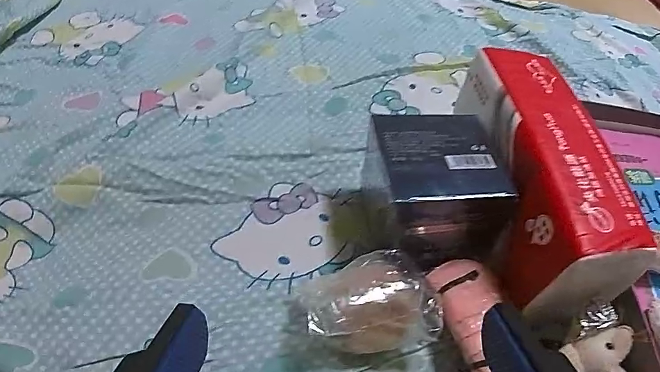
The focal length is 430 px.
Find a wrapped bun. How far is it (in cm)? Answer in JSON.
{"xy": [363, 312], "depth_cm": 20.6}
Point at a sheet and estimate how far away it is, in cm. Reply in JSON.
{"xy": [73, 154], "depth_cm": 26.6}
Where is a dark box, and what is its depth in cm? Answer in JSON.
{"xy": [438, 170], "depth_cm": 23.5}
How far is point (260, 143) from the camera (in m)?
0.308
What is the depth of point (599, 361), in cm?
19.8
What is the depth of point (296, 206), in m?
0.284
